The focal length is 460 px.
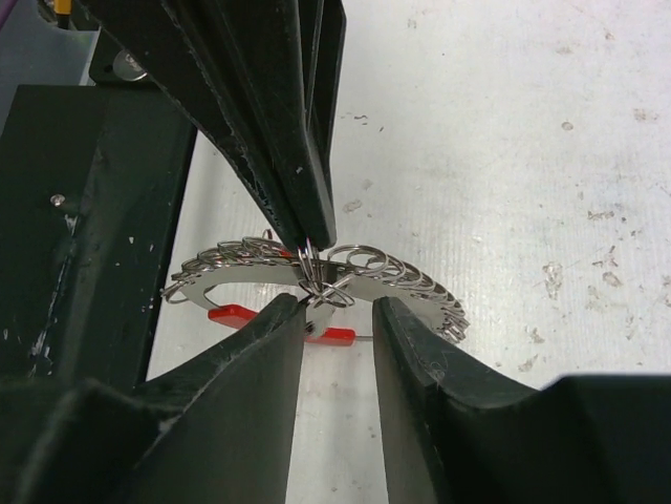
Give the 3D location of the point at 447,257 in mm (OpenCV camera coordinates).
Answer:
(65, 3, 264)

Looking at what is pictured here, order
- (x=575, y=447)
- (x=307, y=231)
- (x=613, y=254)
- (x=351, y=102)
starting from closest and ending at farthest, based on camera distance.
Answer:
(x=575, y=447) < (x=307, y=231) < (x=613, y=254) < (x=351, y=102)

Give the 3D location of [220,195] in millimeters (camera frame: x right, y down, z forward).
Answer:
(-72, -35, 290)

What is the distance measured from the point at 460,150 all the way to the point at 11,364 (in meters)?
0.298

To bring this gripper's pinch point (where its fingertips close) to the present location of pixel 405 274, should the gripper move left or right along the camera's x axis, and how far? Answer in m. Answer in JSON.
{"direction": "right", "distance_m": 0.026}

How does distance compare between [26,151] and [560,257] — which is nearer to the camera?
[560,257]

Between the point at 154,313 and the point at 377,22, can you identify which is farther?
the point at 377,22

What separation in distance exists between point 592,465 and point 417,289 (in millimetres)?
146

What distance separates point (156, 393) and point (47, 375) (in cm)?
24.3

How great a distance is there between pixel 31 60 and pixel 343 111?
0.772ft

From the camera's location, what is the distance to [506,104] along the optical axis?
0.291 m

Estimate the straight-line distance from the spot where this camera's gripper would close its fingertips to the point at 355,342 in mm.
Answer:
110

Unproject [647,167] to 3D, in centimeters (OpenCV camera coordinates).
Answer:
(19.0, -5.1, 27.0)

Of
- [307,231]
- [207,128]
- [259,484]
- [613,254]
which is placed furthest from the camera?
[613,254]

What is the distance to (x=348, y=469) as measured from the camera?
235 millimetres

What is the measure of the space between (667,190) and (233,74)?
0.273m

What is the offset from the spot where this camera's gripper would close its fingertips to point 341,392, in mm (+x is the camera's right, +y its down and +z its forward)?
(3, 58, 98)

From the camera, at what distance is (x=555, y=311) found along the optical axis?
0.819ft

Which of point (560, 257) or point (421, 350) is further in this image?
point (560, 257)

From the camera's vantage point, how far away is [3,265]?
28.6cm

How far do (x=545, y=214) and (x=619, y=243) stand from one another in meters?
0.044

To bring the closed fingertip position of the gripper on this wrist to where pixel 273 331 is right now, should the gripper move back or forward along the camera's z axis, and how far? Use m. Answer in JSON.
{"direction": "back", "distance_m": 0.043}

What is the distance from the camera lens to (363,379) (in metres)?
0.248

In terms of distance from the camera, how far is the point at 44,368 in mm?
265

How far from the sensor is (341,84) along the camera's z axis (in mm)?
307

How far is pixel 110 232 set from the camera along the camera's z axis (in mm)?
288

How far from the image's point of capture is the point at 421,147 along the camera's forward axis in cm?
28.7
